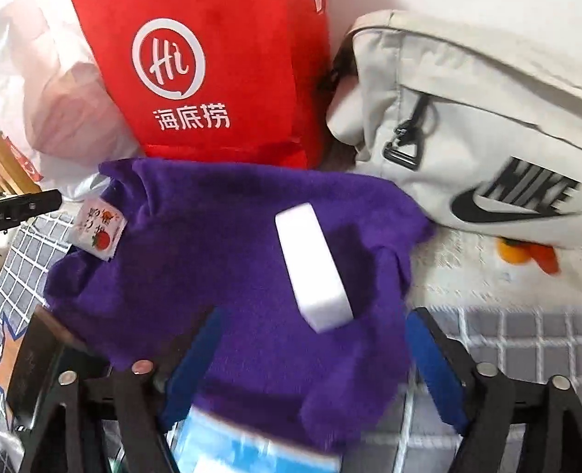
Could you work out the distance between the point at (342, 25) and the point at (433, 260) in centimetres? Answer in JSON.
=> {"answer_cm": 25.6}
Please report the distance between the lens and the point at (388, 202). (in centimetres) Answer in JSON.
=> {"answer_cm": 22.0}
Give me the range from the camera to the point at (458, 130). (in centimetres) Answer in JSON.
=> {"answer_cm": 17.1}
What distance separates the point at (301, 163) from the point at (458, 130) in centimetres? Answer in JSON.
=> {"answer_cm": 14.8}
